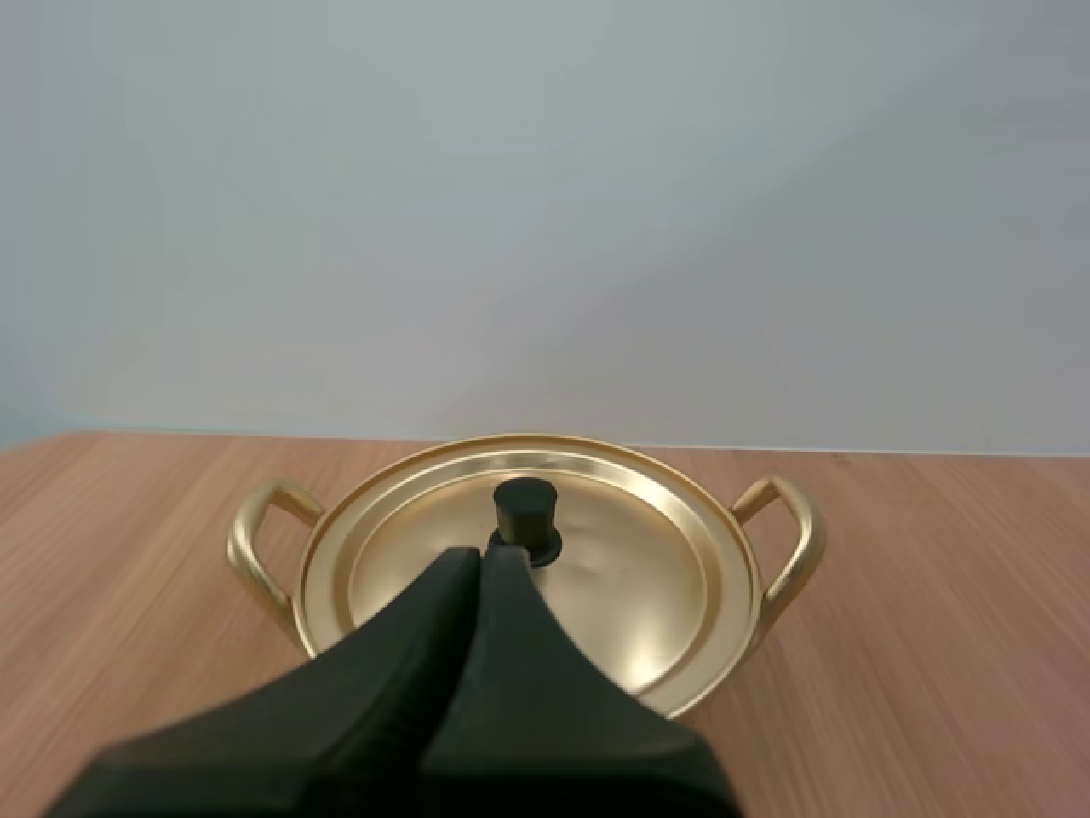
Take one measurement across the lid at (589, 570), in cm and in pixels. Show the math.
True span ~ 16.7 cm
Opposite edges: (318, 524), (758, 599)
Span in the image = sqrt((758 - 318)**2 + (599 - 524)**2) = 446 px
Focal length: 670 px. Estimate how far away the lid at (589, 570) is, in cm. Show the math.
Depth = focal length * true span / span in the image = 670 * 16.7 / 446 = 25.1 cm
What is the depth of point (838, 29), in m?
0.332
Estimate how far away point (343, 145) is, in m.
0.355
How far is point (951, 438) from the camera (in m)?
0.447
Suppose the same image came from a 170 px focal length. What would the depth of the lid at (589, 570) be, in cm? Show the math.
Depth = focal length * true span / span in the image = 170 * 16.7 / 446 = 6.4 cm
